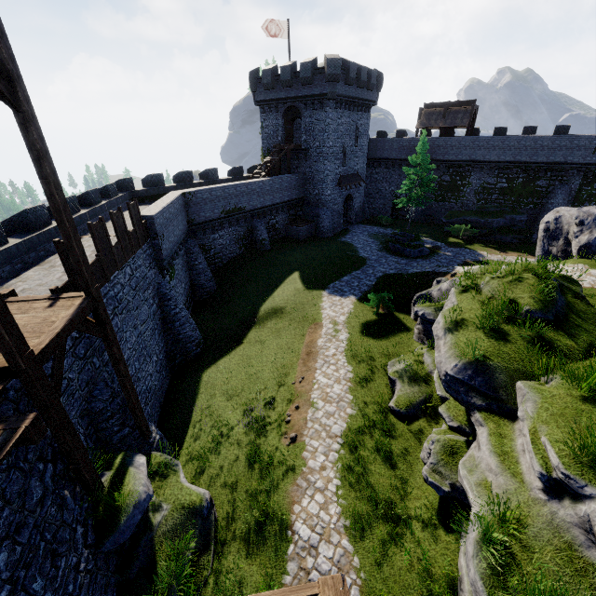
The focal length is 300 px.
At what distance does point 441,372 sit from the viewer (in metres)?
9.39

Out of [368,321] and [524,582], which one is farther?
[368,321]

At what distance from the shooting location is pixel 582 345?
8.57 m

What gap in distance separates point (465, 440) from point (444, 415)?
4.79 feet

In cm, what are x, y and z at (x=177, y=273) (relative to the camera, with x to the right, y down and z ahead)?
(-870, -178, 2150)

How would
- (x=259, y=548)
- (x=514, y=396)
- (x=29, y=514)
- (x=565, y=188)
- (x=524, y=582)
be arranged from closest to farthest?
1. (x=524, y=582)
2. (x=29, y=514)
3. (x=514, y=396)
4. (x=259, y=548)
5. (x=565, y=188)

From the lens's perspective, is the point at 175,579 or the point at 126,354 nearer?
the point at 175,579

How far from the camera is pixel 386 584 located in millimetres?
7555

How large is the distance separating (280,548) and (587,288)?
16160 mm

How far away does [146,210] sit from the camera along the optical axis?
16875 mm

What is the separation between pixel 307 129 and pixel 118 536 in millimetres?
35419

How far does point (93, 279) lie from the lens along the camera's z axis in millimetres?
8289

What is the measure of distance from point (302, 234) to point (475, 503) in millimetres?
30428

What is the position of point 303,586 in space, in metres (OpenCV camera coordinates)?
(0.06, 3.16, 3.27)

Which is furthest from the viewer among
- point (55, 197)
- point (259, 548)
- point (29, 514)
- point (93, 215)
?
point (93, 215)

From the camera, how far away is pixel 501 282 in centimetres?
1113

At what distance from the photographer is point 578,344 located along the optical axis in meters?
8.62

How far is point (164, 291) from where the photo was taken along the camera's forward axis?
17188 mm

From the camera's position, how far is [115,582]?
7.24 meters

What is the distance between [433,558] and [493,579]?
2.80m

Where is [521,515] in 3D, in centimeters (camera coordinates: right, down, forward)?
(442, 429, 588)

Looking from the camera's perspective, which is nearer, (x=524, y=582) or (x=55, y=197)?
(x=524, y=582)

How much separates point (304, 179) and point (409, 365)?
27556 mm
